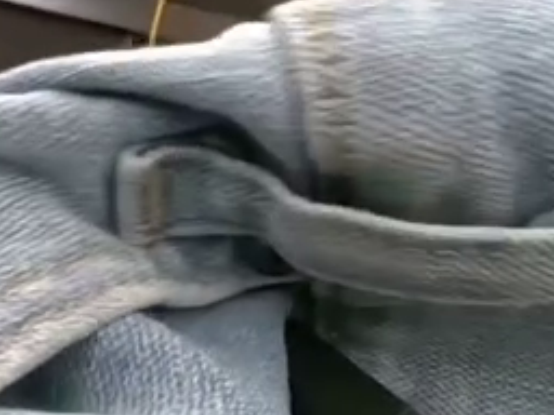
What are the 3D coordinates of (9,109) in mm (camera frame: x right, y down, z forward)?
(-31, -12, 80)

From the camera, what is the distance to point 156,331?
79mm

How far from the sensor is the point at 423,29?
9.2 cm

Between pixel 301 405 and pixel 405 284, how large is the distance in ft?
0.071

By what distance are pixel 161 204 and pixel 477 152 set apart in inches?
1.57

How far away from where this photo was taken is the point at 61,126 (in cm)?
8.1

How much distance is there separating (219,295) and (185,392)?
0.053 feet

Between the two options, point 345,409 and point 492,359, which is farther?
point 492,359

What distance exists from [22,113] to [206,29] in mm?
3150

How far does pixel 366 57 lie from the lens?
8.9 cm

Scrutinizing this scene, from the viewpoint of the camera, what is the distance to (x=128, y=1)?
3129 mm

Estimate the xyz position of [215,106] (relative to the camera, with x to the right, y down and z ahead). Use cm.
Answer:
(-0.8, -1.2, 8.7)

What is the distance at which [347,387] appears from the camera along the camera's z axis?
0.080m

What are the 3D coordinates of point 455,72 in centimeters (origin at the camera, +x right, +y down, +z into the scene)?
(2.2, -1.7, 9.0)

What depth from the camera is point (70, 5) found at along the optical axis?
3111 mm

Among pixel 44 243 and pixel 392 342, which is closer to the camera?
pixel 44 243

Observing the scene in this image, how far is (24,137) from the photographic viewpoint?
0.080 m

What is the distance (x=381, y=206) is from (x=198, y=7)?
3.199 m

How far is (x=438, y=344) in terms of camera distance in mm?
103

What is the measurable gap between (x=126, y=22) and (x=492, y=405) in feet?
10.543
